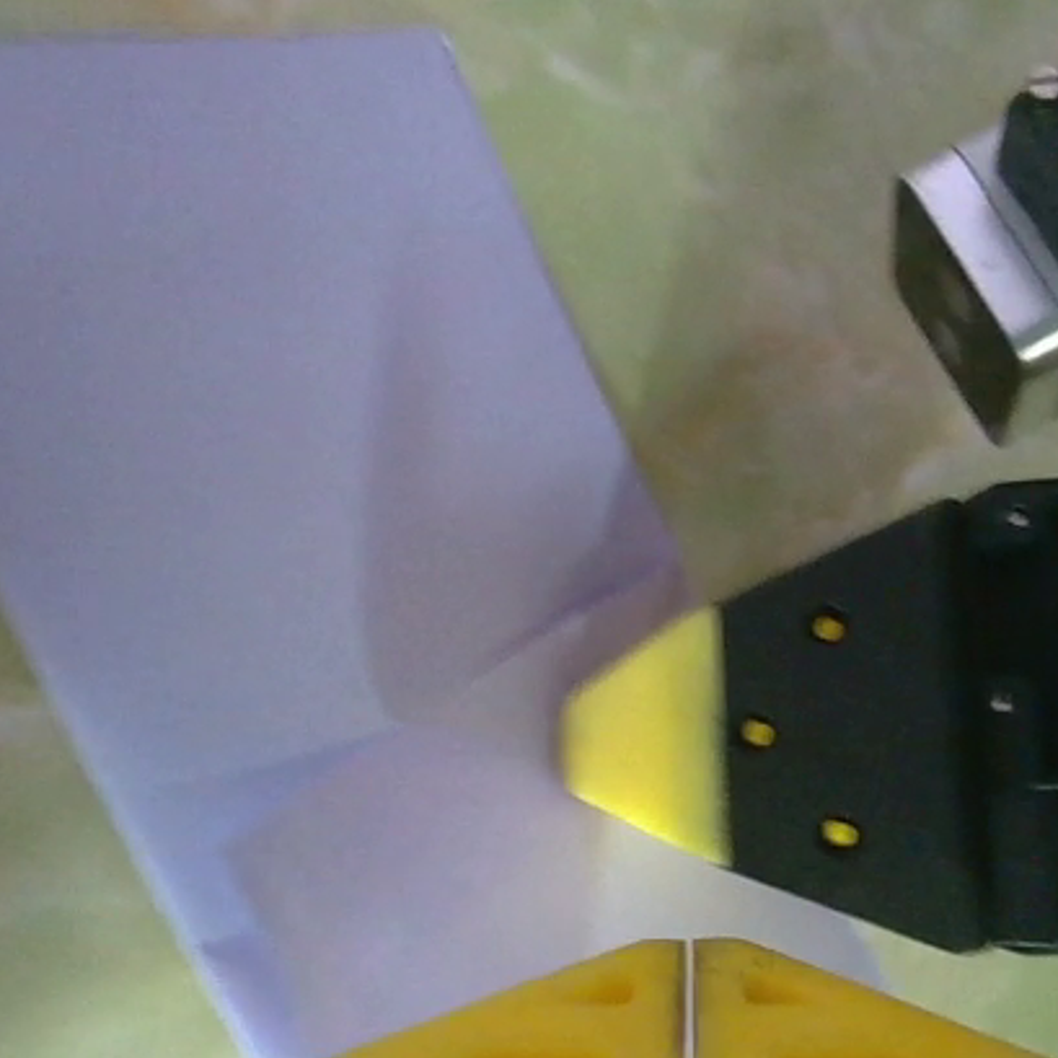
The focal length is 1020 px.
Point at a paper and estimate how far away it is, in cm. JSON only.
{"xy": [215, 329], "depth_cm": 14.7}
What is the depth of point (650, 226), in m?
0.19
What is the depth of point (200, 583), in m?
0.14
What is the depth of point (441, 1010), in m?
0.15
